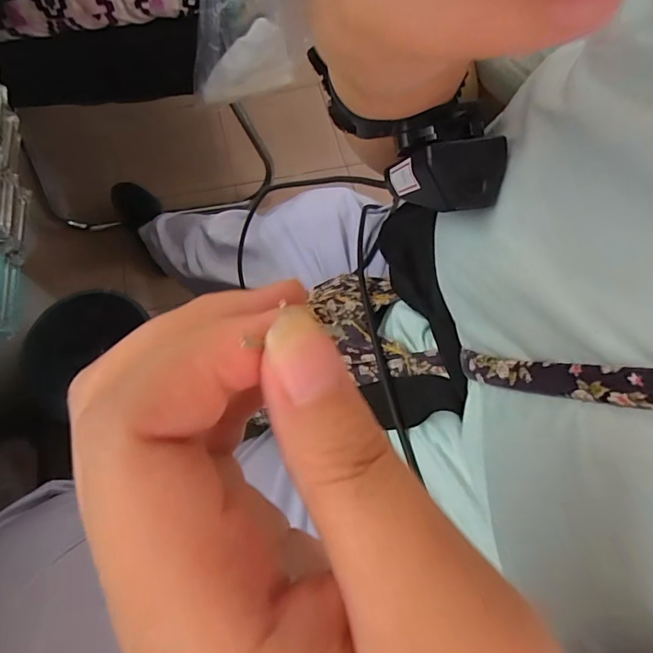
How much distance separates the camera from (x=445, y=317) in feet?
1.011

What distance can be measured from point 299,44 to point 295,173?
1.420 ft

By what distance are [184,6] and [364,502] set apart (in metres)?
0.737

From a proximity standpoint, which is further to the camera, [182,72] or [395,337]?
[182,72]

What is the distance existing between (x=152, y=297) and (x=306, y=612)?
0.985 meters

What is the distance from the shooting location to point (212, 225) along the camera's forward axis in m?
0.594

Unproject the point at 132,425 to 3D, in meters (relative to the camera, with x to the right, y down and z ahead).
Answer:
(-0.031, 0.015, 0.068)

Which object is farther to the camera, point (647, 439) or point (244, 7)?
point (244, 7)

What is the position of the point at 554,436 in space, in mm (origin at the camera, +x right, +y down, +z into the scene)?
(84, 39, 192)

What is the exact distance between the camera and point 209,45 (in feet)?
2.036

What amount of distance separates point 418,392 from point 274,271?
232 millimetres

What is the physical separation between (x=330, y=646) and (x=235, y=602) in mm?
16

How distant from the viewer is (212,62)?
2.184ft

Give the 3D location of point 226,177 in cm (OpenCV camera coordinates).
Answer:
(-26.2, -38.8, 110.0)

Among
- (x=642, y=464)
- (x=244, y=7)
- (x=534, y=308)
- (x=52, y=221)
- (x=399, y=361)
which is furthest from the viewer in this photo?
(x=52, y=221)

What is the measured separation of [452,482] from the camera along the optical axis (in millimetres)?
278

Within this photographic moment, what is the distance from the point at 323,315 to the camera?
33.1cm

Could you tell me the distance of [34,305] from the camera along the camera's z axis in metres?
0.797

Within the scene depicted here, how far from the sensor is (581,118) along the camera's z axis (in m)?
0.159

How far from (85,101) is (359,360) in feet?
2.323

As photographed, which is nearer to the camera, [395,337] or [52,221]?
[395,337]

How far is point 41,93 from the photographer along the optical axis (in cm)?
64.3

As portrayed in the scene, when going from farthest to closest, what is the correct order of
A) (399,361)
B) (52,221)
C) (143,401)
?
(52,221)
(399,361)
(143,401)
